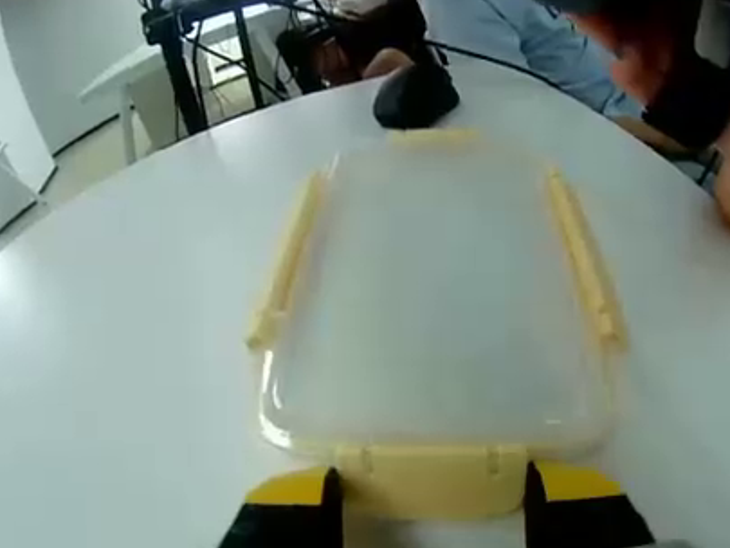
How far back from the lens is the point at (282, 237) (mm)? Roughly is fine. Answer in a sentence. From where the picture was taken, the point at (282, 237) is about 214 millimeters away.
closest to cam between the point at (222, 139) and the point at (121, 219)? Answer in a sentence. Measured from the camera, the closer of the point at (222, 139) and the point at (121, 219) is the point at (121, 219).
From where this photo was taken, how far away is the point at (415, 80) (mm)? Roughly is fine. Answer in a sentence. The z-distance from the camera to the point at (415, 80) is 297 millimeters.
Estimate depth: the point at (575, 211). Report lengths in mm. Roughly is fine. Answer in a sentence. Measured from the camera, the point at (575, 211) is 190 millimeters away.
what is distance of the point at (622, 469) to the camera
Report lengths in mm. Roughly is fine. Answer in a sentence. From the lens, the point at (622, 469) is about 99 millimeters away.
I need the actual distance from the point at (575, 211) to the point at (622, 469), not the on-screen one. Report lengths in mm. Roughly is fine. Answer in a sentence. The distance of the point at (575, 211) from the point at (622, 469) is about 143 millimeters.
